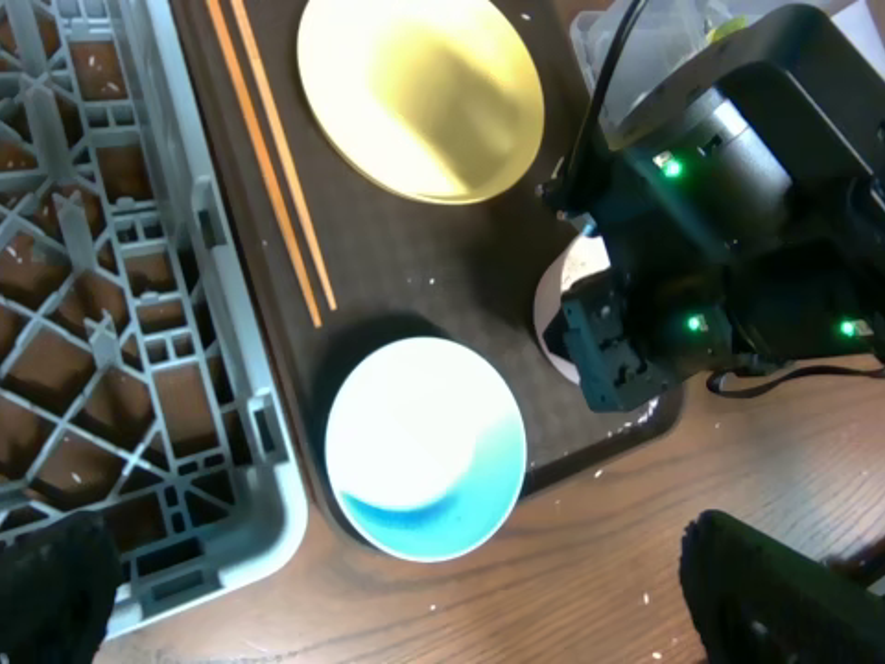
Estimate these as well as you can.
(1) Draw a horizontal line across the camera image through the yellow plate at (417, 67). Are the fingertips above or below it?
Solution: Below.
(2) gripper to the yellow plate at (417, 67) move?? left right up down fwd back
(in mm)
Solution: Right by 18 mm; up by 55 mm; forward by 396 mm.
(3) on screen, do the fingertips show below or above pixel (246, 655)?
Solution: Above.
